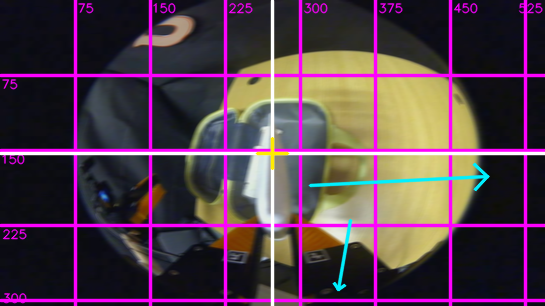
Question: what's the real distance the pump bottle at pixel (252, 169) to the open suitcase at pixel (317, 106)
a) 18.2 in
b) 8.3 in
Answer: b

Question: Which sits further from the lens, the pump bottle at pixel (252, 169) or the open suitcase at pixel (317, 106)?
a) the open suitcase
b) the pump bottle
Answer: b

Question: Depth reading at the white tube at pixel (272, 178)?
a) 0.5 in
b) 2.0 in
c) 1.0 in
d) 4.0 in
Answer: d

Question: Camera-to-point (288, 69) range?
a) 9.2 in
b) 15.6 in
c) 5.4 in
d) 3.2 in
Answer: b

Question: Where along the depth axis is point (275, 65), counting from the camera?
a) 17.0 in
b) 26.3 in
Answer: a

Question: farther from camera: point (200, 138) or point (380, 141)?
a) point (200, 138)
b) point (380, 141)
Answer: a

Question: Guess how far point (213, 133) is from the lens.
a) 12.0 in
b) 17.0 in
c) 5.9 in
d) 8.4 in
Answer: b

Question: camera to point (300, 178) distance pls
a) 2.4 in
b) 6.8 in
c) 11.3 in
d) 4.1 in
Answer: c

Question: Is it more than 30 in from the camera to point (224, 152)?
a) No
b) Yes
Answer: a

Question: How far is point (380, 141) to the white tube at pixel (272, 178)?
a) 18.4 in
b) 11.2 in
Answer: b

